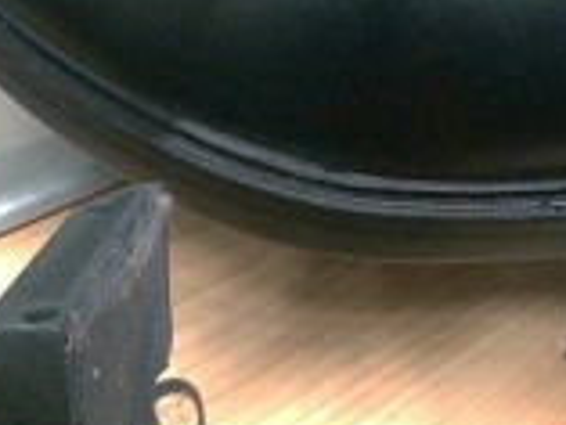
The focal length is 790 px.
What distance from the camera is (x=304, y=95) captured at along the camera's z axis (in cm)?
15.6

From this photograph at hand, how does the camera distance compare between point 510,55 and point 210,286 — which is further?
point 210,286

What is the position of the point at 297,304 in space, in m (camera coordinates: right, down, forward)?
(0.004, 0.026, 0.220)

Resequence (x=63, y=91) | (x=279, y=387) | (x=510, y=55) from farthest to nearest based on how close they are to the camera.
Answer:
(x=279, y=387) > (x=63, y=91) > (x=510, y=55)

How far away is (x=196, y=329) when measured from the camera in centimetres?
21.3

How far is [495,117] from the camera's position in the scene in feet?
0.48

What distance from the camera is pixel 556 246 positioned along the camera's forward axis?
148 mm

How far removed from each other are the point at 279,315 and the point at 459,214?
0.264ft

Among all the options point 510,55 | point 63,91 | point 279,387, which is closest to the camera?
point 510,55

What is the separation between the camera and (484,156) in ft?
0.49

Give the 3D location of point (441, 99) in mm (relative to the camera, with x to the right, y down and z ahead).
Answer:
(30, -22, 148)

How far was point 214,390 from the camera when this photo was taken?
0.20m

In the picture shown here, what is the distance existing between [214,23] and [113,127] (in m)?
0.03

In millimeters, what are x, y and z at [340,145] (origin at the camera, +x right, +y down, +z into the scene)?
(12, -13, 156)

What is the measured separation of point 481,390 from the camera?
0.21m

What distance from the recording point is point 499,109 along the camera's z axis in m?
0.15

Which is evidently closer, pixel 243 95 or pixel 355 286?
pixel 243 95

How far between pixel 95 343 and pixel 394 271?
0.16 meters

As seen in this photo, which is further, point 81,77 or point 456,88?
point 81,77

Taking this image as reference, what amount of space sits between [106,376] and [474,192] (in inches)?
3.67

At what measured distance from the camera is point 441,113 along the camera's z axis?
14.9 centimetres

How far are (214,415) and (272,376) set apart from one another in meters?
0.02
